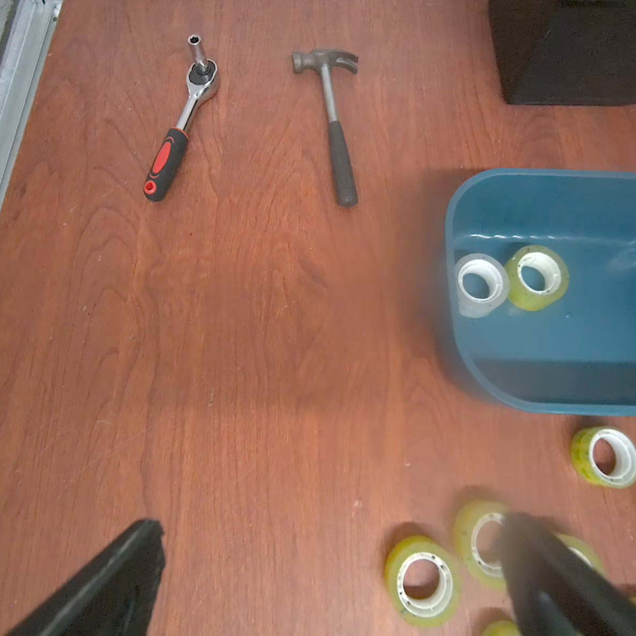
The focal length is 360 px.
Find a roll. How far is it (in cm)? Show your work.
Location: (534, 256)
Edges: (509, 281), (568, 273)
Span in pixels = sqrt((568 - 509)^2 + (281 - 273)^2) = 60 px
Physical span ≈ 4.7 cm
Depth = focal length * physical span / span in pixels = 360 * 4.7 / 60 = 28.2 cm
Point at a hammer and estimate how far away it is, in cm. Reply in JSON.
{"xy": [323, 59], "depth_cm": 36.6}
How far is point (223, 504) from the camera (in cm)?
26.1
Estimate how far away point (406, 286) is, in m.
0.312
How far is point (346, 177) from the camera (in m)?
0.328
